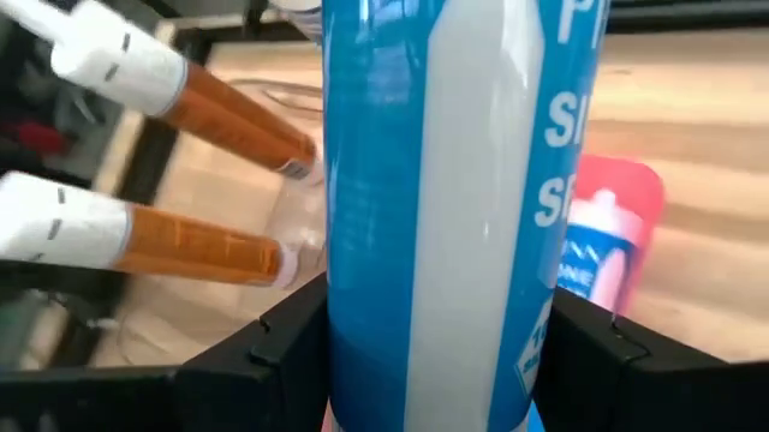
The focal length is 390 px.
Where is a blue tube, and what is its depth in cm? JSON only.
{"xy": [458, 88], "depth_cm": 5.7}
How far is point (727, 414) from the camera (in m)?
0.044
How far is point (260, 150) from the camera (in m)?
0.326
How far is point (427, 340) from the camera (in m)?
0.069
